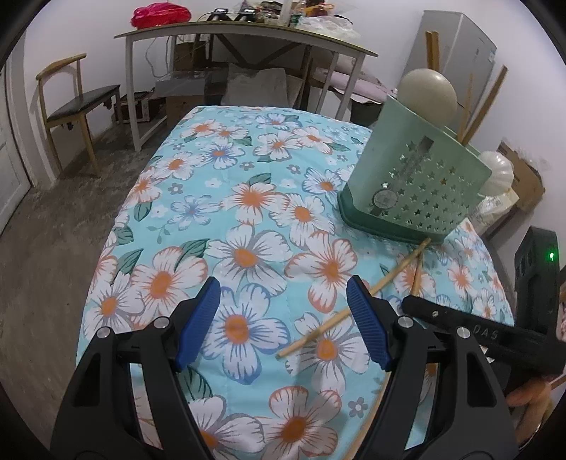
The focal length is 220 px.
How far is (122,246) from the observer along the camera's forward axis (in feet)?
0.529

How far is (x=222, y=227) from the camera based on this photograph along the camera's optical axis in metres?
0.185

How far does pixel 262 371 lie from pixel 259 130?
1.043ft

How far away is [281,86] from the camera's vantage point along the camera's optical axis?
124.3cm

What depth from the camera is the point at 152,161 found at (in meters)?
0.248

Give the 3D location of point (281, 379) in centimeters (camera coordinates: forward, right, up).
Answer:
(12.0, -0.2, -10.4)

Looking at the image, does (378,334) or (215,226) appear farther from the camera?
(215,226)

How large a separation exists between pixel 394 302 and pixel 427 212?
11.1 centimetres

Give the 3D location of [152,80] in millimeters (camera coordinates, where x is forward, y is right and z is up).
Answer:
(1276, -1110, 1216)

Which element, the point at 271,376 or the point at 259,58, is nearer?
the point at 271,376

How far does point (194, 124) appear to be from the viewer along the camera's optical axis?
1.084 ft

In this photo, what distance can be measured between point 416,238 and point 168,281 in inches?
10.79

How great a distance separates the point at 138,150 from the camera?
1022mm

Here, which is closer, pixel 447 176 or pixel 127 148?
pixel 447 176

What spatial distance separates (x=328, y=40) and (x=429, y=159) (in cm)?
82.9

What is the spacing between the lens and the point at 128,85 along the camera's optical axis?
710 millimetres

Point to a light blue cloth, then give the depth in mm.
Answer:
[248,198], 219 mm

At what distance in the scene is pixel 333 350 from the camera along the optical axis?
0.460 feet

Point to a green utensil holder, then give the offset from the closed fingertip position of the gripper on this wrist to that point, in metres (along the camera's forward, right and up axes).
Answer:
(417, 177), offset (0.047, 0.128, 0.081)
